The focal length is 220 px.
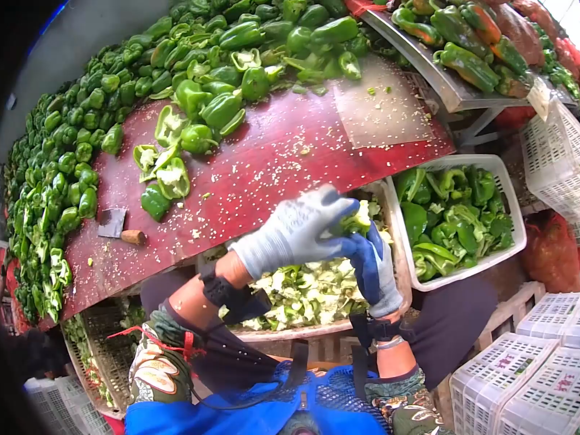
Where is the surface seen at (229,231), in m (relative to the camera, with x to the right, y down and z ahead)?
(-0.127, 0.028, 0.455)

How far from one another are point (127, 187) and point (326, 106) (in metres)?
0.598

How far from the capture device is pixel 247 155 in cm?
49.5

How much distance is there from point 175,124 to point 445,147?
72.0cm

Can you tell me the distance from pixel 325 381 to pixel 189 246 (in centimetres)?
38.5

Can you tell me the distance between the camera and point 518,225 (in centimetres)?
45.7

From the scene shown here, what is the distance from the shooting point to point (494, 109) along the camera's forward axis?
384 mm

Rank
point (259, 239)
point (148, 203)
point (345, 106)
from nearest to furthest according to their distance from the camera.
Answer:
point (259, 239), point (148, 203), point (345, 106)

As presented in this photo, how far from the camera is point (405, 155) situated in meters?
0.466

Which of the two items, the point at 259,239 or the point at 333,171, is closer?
the point at 259,239

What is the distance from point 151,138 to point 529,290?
5.237ft

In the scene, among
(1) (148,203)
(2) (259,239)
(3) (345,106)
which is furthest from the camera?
(3) (345,106)

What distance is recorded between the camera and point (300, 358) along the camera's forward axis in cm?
38.4

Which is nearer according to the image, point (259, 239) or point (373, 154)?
point (259, 239)

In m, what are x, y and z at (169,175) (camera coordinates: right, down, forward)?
(-0.281, -0.096, 0.456)

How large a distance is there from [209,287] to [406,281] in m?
0.438

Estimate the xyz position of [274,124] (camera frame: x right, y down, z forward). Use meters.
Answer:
(-0.042, -0.225, 0.508)

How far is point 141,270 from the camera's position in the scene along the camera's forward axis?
18.08 inches

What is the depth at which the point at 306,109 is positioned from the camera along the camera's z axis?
0.512 m

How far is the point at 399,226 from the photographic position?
492mm

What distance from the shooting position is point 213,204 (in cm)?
47.5

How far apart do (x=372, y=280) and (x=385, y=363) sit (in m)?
0.143
